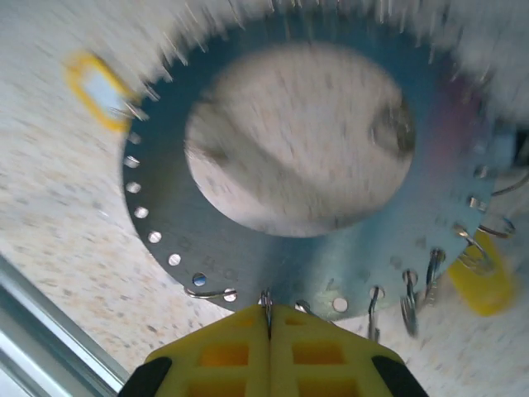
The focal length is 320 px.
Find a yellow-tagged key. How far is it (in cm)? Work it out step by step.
Pixel: (97, 88)
Edges: (85, 106), (117, 76)
Size in pixels = sqrt((117 - 85)**2 + (106 - 76)**2) = 44 px
Real size ~ 2.4 cm
Distance = focal length * real size / size in pixels = 320 * 2.4 / 44 = 17.5 cm
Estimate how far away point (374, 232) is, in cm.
14.3
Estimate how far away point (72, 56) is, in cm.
17.2
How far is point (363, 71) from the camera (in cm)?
14.9
